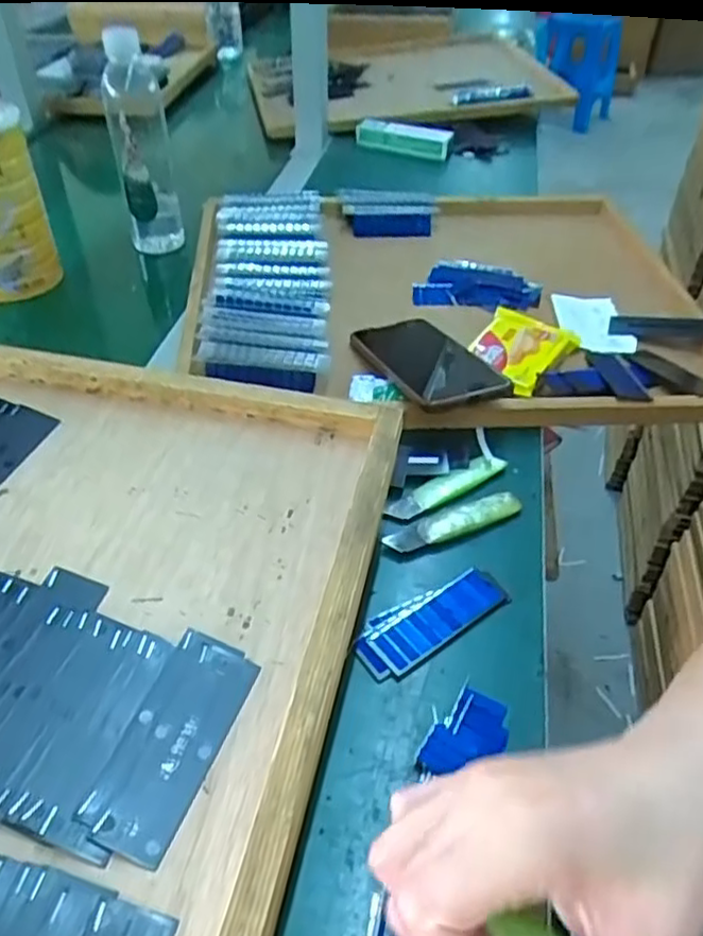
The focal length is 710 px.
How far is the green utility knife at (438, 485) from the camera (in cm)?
50.8
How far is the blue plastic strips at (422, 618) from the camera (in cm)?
43.1
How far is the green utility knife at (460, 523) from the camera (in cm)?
48.4
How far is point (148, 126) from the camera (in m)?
0.715
